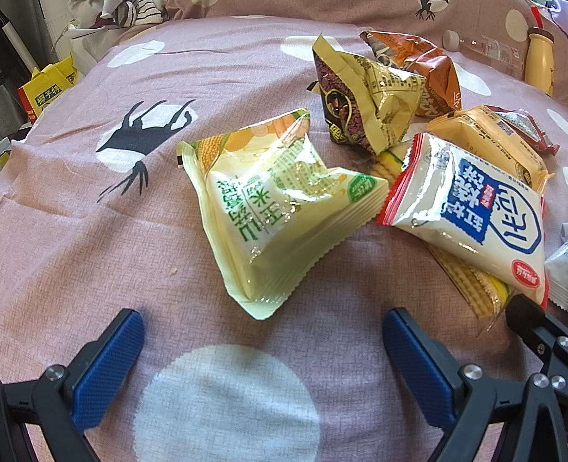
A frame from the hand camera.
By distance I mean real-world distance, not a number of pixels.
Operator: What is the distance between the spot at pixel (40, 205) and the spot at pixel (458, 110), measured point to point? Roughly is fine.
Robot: 0.29 metres
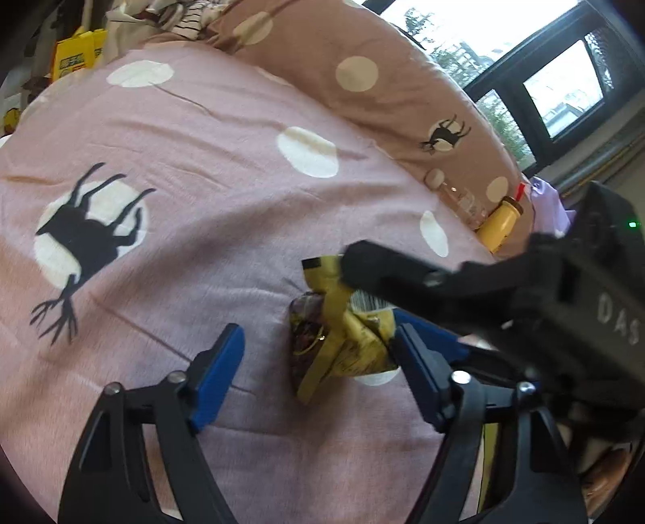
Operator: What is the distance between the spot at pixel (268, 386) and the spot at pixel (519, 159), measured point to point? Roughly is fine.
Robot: 1.68 metres
